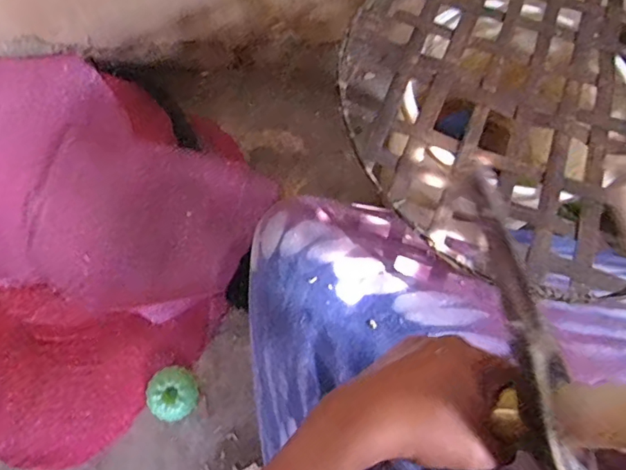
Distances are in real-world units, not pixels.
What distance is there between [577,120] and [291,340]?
13.87 inches

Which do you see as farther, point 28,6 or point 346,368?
point 28,6

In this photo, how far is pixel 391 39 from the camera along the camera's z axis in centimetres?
54.0

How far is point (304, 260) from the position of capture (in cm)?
52.6

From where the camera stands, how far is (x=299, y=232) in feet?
1.759

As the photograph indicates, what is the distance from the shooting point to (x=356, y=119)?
496mm

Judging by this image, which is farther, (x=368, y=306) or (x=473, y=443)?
(x=368, y=306)

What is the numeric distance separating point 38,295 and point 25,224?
0.346 ft

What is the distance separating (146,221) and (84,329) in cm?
15.7

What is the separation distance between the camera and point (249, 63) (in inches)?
30.72

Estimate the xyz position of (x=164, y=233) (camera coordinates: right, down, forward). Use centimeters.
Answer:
(-20.1, -0.2, 69.6)

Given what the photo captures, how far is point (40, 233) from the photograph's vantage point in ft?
2.265

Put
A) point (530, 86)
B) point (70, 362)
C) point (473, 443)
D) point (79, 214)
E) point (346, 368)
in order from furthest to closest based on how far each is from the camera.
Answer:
point (79, 214), point (70, 362), point (530, 86), point (346, 368), point (473, 443)

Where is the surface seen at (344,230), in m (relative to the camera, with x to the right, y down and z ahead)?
(0.032, -0.006, 0.546)

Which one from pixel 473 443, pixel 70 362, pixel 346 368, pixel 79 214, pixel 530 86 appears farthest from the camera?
pixel 79 214

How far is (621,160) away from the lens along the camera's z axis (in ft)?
0.746

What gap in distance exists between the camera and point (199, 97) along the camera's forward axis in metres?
0.774

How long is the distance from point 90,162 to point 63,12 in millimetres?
205

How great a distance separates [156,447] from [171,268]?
214 millimetres

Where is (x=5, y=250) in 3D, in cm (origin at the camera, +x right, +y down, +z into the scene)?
(-40.9, 2.0, 67.8)

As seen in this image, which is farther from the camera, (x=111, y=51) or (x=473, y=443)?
(x=111, y=51)

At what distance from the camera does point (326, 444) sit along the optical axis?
331 millimetres

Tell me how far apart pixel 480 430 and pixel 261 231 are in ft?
1.032
